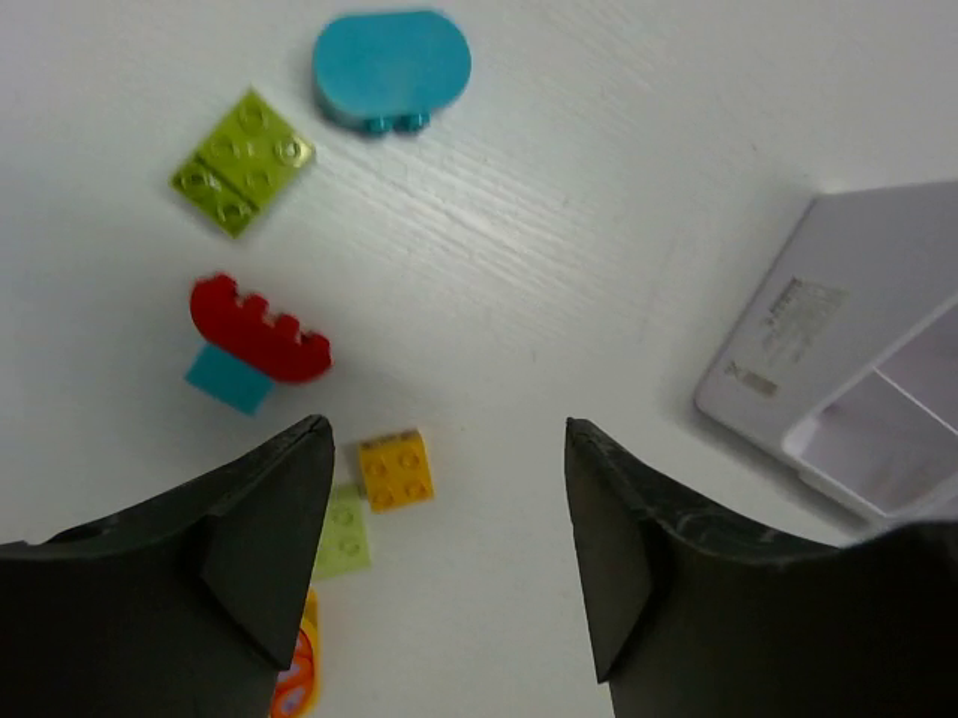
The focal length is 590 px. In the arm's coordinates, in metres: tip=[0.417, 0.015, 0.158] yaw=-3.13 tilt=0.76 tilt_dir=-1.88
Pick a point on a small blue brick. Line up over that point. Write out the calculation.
Small blue brick: at (217, 373)
Spot straight below the gripper: (373, 348)
Error right in the picture ≈ -0.069 m
Error up in the picture ≈ -0.004 m
Picture right, in the arm's axes = (cos(yaw), sin(yaw)) = (cos(-3.13), sin(-3.13)) = (-1.000, -0.012)
Picture up, in the arm's axes = (-sin(yaw), cos(yaw)) = (0.012, -1.000)
Move = error right × picture right + error up × picture up = -0.069 × (-1.000, -0.012) + (-0.004) × (0.012, -1.000) = (0.069, 0.005) m
New position = tip + move = (0.417, 0.015) + (0.069, 0.005) = (0.486, 0.020) m
Distance to move = √(0.069² + 0.005²) = 0.069 m
Lined up before moving (within 0.02 m)? 0.069 ≥ 0.02, so no
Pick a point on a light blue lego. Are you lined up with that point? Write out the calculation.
Light blue lego: at (386, 68)
Spot straight below the gripper: (373, 348)
Error right in the picture ≈ 0.003 m
Error up in the picture ≈ 0.118 m
Picture right, in the arm's axes = (cos(yaw), sin(yaw)) = (cos(-3.13), sin(-3.13)) = (-1.000, -0.012)
Picture up, in the arm's axes = (-sin(yaw), cos(yaw)) = (0.012, -1.000)
Move = error right × picture right + error up × picture up = 0.003 × (-1.000, -0.012) + 0.118 × (0.012, -1.000) = (-0.002, -0.118) m
New position = tip + move = (0.417, 0.015) + (-0.002, -0.118) = (0.415, -0.103) m
Distance to move = √((-0.002)² + (-0.118)²) = 0.118 m
Lined up (within 0.02 m)? 0.118 ≥ 0.02, so no
